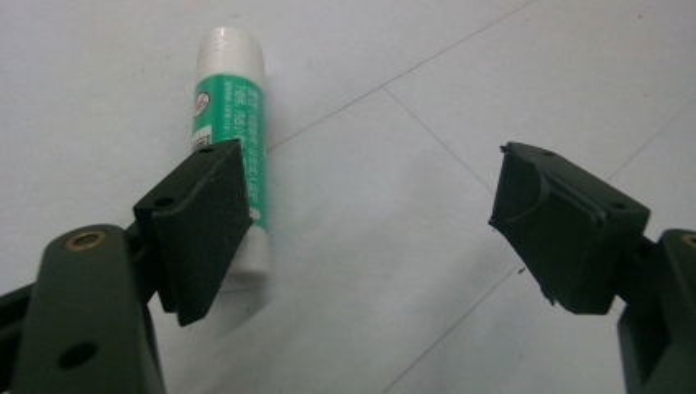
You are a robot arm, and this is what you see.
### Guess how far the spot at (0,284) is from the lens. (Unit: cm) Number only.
11.3

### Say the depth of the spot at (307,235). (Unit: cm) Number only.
12.8

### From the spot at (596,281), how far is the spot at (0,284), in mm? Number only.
168

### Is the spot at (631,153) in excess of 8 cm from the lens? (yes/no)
yes

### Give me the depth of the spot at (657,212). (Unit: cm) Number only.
14.4

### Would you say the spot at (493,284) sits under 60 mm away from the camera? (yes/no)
no

